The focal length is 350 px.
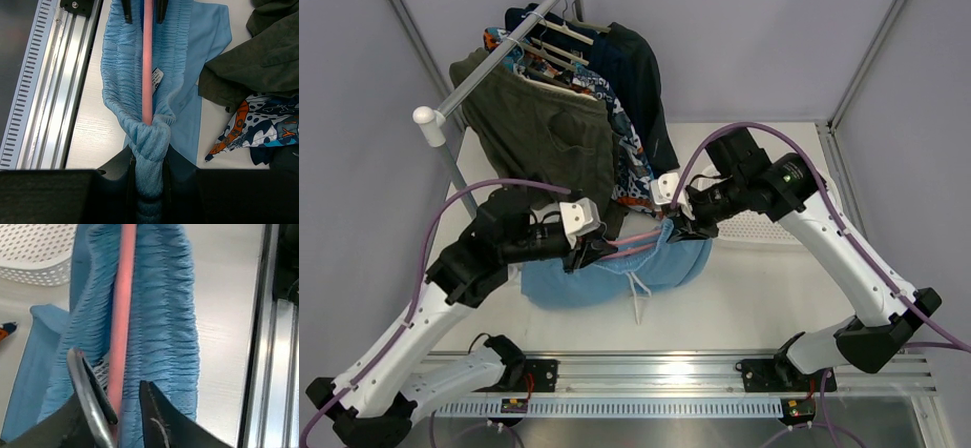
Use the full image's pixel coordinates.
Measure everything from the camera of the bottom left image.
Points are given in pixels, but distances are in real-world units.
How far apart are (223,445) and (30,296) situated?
1.610 ft

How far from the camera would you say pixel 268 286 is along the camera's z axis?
1.716 ft

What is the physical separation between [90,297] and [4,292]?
0.408 m

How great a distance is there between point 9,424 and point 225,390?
28.1cm

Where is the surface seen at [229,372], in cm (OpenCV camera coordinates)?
(10.5, 4.8, 46.9)

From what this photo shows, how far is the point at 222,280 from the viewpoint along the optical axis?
20.94 inches

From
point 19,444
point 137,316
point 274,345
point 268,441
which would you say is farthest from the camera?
point 274,345

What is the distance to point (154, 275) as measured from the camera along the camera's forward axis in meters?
0.168

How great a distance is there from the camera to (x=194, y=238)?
0.566 metres

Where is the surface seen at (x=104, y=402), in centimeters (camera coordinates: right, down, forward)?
(-1.7, 2.5, 13.0)

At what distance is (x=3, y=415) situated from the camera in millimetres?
445

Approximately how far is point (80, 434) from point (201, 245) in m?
0.509

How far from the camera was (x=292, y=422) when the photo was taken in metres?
0.440

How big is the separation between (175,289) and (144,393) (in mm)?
63

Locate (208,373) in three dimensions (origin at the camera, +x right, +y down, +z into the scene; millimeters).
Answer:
(78, 50, 469)

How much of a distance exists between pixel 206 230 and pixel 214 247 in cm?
3.8

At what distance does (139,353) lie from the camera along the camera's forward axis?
0.175 meters

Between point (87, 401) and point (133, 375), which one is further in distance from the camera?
point (133, 375)

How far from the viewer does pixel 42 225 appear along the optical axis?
22.69 inches

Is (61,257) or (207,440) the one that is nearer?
(207,440)

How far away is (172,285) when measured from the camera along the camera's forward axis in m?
0.170

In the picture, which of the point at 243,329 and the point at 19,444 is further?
the point at 243,329

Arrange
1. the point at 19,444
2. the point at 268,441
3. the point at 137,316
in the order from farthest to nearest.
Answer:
the point at 268,441 > the point at 137,316 > the point at 19,444
